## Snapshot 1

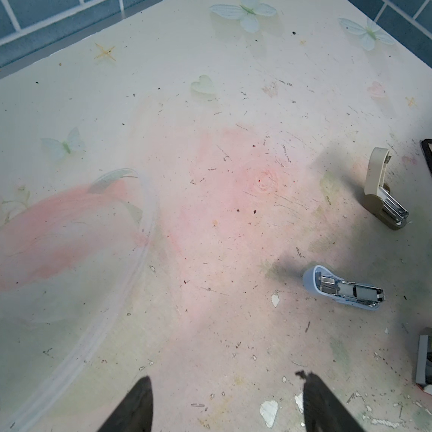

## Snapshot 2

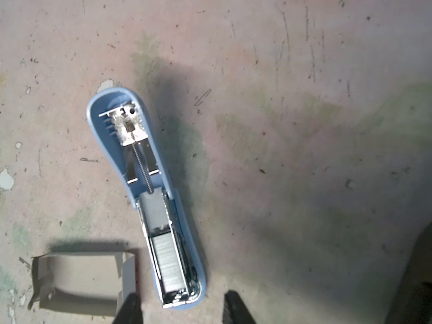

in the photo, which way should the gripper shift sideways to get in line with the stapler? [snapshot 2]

left

